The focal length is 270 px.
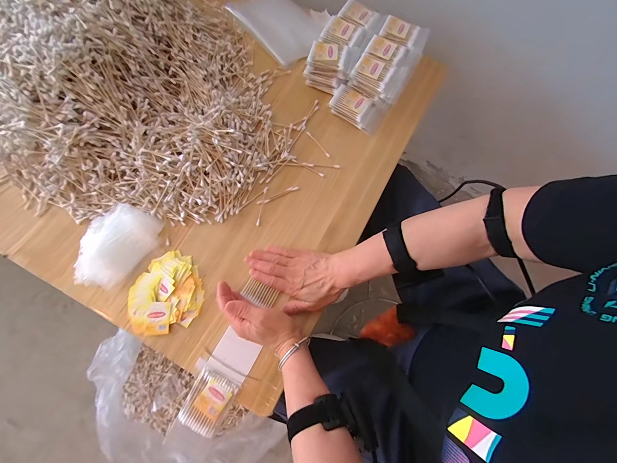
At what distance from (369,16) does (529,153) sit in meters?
0.535

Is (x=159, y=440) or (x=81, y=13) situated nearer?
(x=81, y=13)

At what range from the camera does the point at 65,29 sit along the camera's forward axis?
1.344 ft

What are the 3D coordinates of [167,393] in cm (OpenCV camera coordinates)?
(-38.1, 43.6, 72.7)

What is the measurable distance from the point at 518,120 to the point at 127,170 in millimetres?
823

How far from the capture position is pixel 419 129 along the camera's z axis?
80.0 centimetres

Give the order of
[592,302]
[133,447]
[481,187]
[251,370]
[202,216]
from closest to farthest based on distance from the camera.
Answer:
1. [592,302]
2. [251,370]
3. [202,216]
4. [133,447]
5. [481,187]

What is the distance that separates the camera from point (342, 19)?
0.505 meters

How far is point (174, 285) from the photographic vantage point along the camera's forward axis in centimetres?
43.0

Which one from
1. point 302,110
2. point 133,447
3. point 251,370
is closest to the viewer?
point 251,370

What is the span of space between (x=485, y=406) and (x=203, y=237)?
1.396ft

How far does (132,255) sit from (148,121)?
239mm

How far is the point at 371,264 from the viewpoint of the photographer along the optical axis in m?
0.365

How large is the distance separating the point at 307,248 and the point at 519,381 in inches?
12.61

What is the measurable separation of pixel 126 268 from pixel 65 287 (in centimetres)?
10.6

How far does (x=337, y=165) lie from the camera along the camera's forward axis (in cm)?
50.2

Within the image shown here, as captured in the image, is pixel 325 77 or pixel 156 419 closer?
pixel 325 77

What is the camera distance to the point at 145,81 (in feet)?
1.580

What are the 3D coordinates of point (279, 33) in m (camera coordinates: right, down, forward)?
(-0.059, -0.403, 0.550)

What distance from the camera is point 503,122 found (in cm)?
64.6

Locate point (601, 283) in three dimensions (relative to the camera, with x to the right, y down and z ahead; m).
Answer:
(0.207, 0.037, 0.191)

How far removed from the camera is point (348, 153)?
1.661ft

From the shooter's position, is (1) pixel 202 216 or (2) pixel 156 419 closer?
(1) pixel 202 216
